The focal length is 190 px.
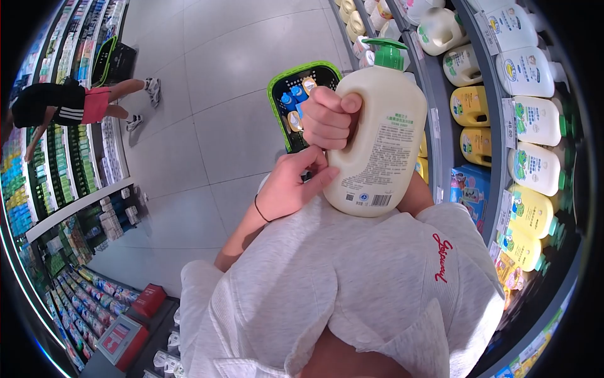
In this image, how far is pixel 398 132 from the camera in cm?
18.9

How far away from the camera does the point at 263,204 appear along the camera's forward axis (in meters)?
0.266

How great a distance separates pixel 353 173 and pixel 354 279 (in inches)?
5.02

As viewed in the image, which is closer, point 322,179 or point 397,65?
point 397,65

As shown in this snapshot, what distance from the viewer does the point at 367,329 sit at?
11.9 cm

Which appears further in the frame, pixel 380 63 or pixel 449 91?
pixel 449 91

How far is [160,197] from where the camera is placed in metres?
1.569

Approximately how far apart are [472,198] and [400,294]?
55.4 cm

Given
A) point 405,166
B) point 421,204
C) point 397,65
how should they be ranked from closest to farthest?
point 397,65
point 405,166
point 421,204

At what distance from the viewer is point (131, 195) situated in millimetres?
1401

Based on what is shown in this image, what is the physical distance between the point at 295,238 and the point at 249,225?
0.081 m

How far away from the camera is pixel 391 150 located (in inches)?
7.95

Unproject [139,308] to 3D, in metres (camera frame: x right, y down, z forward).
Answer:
(-1.850, 1.460, 1.409)

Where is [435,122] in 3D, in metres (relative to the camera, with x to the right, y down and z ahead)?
(0.469, -0.213, 0.488)

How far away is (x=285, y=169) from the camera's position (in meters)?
0.237

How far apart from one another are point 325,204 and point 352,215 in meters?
0.048

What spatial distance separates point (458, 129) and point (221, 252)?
0.828 meters

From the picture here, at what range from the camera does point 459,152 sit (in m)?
0.509

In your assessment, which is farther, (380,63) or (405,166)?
(405,166)

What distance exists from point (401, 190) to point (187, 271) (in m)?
0.378

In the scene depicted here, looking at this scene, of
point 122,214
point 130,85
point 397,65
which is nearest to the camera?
point 397,65

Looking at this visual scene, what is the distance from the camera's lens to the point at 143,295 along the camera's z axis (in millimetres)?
1743

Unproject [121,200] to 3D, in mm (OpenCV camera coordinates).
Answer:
(-1711, 133, 1347)
